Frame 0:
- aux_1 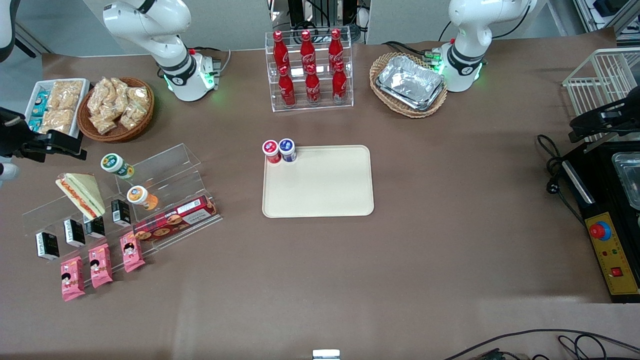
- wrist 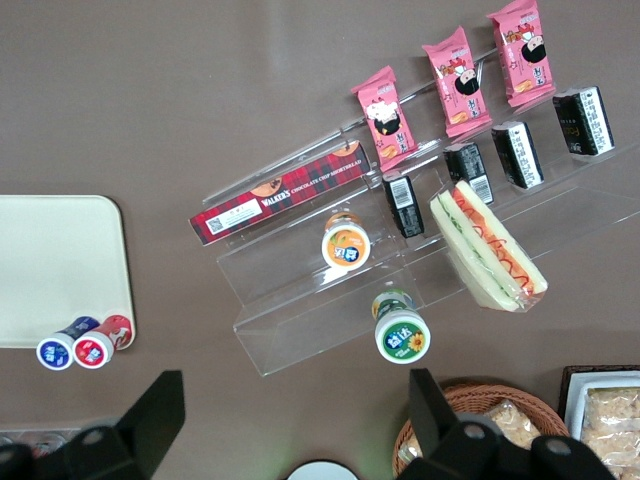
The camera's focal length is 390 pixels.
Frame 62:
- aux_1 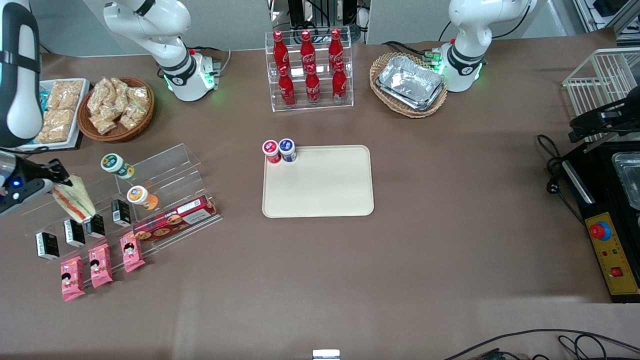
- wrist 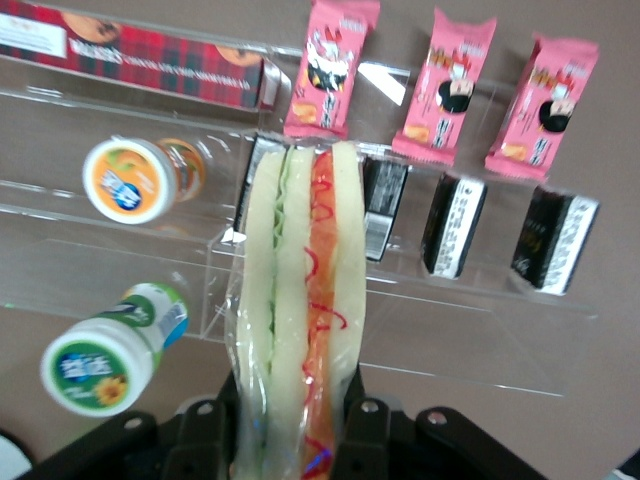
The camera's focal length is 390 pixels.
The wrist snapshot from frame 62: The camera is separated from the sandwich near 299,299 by 13.3 cm.
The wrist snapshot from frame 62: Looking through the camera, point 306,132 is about 34.8 cm away.
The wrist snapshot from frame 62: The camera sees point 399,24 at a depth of 37.2 cm.
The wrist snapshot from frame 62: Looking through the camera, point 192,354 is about 46.7 cm away.
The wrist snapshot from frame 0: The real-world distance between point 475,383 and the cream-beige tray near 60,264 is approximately 72.9 cm.
